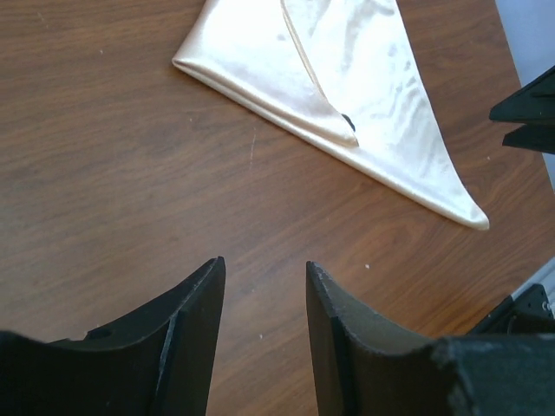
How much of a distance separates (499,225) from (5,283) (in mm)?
616

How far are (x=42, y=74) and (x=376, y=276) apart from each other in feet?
1.286

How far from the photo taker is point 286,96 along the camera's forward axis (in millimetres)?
371

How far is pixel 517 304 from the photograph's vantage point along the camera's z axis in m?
0.515

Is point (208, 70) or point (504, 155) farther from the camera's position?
point (504, 155)

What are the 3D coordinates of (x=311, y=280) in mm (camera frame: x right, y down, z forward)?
(10, 24, 119)

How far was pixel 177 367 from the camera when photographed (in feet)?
0.255

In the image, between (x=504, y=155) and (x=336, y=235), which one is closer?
(x=336, y=235)

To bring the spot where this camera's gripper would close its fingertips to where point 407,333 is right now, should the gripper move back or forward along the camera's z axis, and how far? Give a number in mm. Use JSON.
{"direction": "back", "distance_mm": 75}

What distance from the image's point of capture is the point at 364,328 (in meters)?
0.076

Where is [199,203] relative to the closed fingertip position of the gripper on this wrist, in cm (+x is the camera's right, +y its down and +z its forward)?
(-7.2, -3.2, 17.7)

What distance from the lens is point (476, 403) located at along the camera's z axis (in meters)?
0.029

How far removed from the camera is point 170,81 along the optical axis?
32.2 centimetres

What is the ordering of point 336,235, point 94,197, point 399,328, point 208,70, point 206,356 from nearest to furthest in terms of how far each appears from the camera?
point 399,328, point 206,356, point 94,197, point 208,70, point 336,235

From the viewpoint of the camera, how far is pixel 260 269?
0.347m

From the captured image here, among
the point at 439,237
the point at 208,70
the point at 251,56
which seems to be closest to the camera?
the point at 208,70

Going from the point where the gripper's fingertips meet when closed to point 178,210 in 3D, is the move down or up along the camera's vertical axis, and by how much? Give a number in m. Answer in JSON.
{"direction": "up", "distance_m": 0.025}

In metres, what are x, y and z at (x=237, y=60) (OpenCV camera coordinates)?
(-0.048, -0.156, 0.348)

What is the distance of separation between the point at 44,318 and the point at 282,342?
21.3 cm

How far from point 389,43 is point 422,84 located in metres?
0.074

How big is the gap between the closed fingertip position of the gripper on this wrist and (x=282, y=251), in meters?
0.211

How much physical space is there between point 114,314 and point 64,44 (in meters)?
0.234

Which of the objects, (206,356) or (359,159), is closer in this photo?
(206,356)

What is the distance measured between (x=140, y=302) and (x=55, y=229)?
93mm

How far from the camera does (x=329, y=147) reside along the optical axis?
0.387 meters

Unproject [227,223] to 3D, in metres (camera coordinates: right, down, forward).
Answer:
(-0.055, 0.012, 0.335)

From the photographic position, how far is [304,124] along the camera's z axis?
37.2 cm
